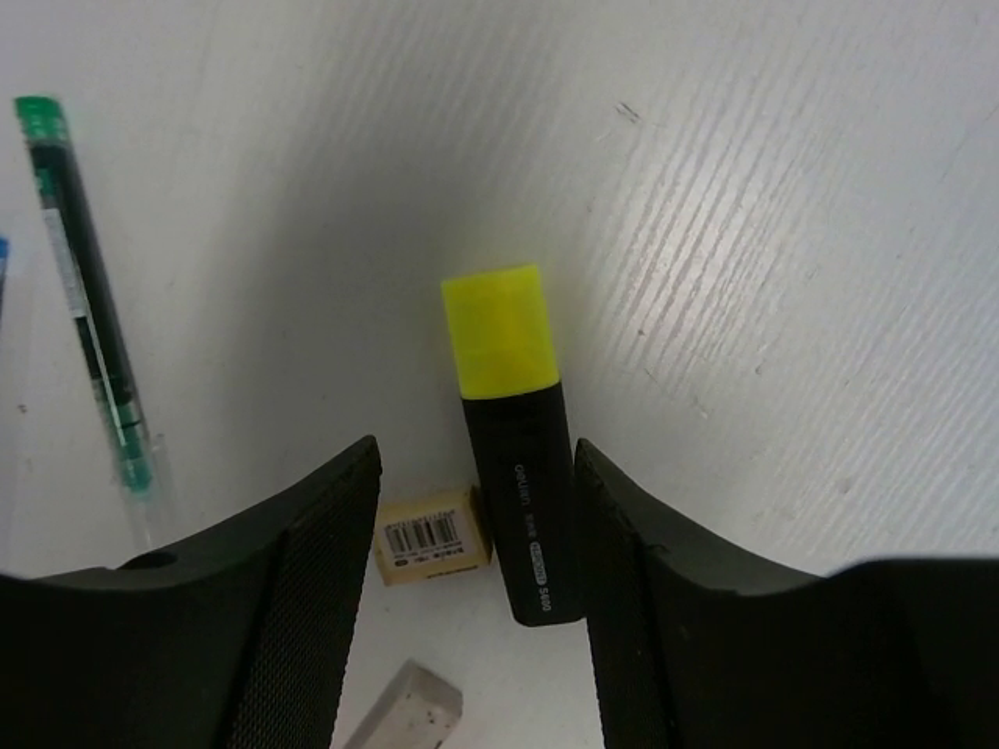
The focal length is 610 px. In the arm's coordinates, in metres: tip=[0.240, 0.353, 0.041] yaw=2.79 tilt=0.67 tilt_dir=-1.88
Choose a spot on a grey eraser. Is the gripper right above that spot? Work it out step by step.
Grey eraser: at (417, 710)
Where the gripper would land: (478, 432)
Offset right in the picture ≈ -0.020 m
Offset up in the picture ≈ -0.094 m
Picture right, in the arm's axes = (cos(yaw), sin(yaw)) = (cos(2.79), sin(2.79)) = (-0.939, 0.344)
Picture up, in the arm's axes = (-sin(yaw), cos(yaw)) = (-0.344, -0.939)
Move = offset right × picture right + offset up × picture up = -0.020 × (-0.939, 0.344) + (-0.094) × (-0.344, -0.939) = (0.051, 0.081) m
Goal = tip + move = (0.240, 0.353) + (0.051, 0.081) = (0.291, 0.434) m
Length of the move = √(0.051² + 0.081²) = 0.096 m
Lined up (within 0.02 m)? 0.096 ≥ 0.02, so no
